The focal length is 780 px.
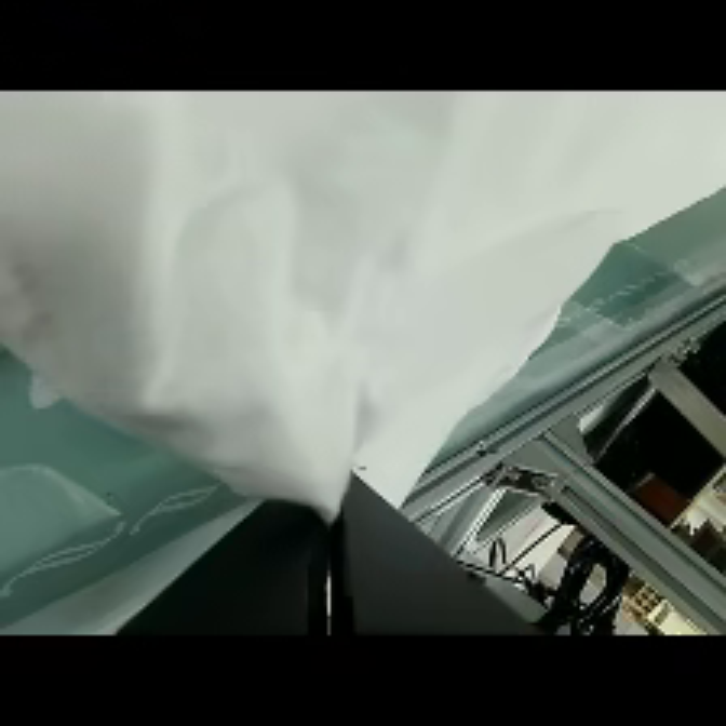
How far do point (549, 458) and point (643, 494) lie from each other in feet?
0.863

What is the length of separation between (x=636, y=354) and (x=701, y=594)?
19.1 cm

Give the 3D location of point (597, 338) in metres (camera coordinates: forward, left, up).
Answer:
(0.437, -0.146, 0.021)

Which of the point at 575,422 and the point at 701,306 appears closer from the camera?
the point at 575,422

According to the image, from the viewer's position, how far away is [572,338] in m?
0.397

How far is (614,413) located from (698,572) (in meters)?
0.243

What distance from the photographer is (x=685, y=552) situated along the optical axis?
37.4cm

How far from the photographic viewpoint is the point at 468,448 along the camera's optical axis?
0.383 meters

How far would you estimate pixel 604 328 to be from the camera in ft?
1.414

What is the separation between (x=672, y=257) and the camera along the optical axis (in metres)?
0.432

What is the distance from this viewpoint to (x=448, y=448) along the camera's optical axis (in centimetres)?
36.6

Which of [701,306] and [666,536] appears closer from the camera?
[666,536]

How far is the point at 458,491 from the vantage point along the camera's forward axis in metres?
0.364

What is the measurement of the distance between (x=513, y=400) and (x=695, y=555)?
11.3 cm

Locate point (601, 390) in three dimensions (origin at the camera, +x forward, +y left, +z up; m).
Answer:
(0.470, -0.159, -0.009)

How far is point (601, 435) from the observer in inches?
24.21

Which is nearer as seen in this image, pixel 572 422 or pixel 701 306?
pixel 572 422

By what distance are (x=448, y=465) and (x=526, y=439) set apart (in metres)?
0.053

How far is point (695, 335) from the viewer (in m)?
0.560

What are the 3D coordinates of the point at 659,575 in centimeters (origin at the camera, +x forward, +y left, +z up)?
(37.3, -15.4, -9.6)
